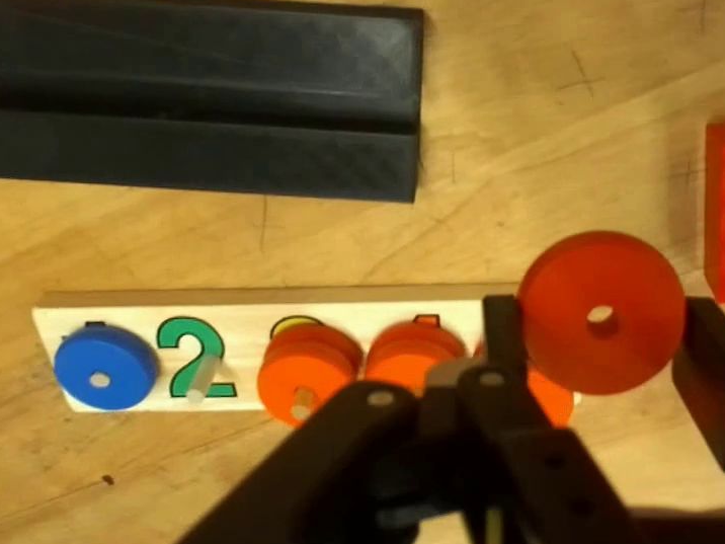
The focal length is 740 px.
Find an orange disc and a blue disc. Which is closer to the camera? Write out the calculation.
Orange disc: pixel (600, 292), depth ≈ 15.9 cm
Blue disc: pixel (105, 361), depth ≈ 28.1 cm
Comparison: 15.9 < 28.1
Answer: orange disc
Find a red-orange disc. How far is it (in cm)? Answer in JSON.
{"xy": [411, 347], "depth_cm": 27.2}
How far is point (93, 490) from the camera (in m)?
0.348
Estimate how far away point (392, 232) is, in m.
0.275
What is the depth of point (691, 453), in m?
0.332
